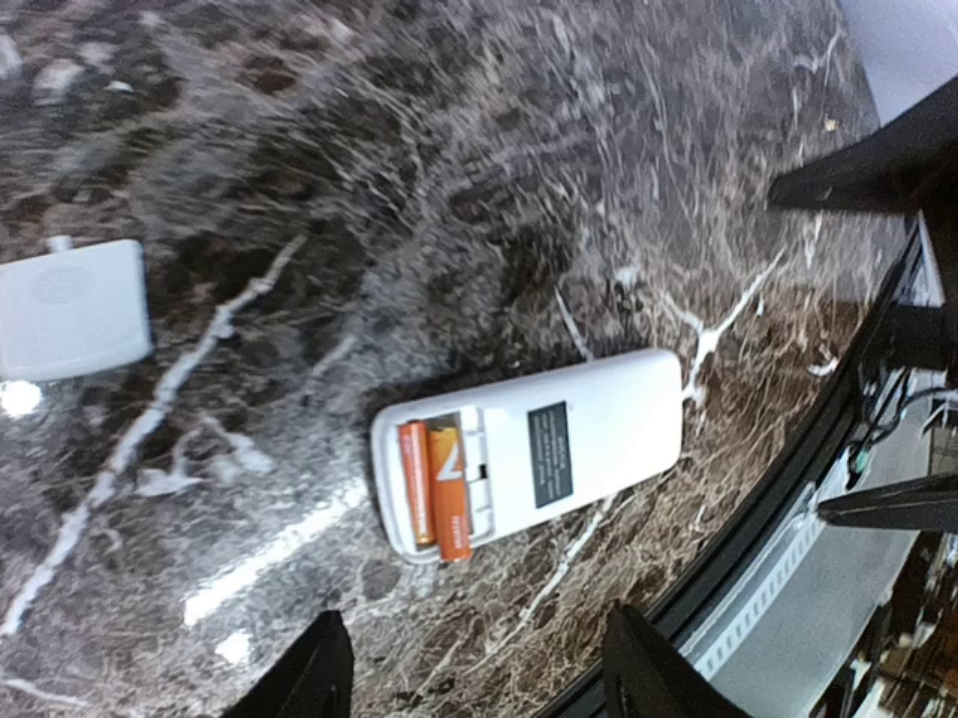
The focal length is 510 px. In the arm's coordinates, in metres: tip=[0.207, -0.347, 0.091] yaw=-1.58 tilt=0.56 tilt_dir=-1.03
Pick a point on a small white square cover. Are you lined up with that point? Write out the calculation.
Small white square cover: pixel (75, 317)
Spot straight below the gripper: (358, 494)
Offset right in the image ≈ -0.084 m
Offset up in the image ≈ 0.065 m
Image right, in the arm's axes = (cos(yaw), sin(yaw)) = (cos(-1.58), sin(-1.58)) = (-0.009, -1.000)
Image up, in the arm's axes = (-sin(yaw), cos(yaw)) = (1.000, -0.009)
Move = offset right × image right + offset up × image up = -0.084 × (-0.009, -1.000) + 0.065 × (1.000, -0.009) = (0.066, 0.083) m
New position = tip + move = (0.207, -0.347) + (0.066, 0.083) = (0.273, -0.264) m
Length of the move = √(0.066² + 0.083²) = 0.106 m
Lined up (within 0.02 m)? 0.106 ≥ 0.02, so no
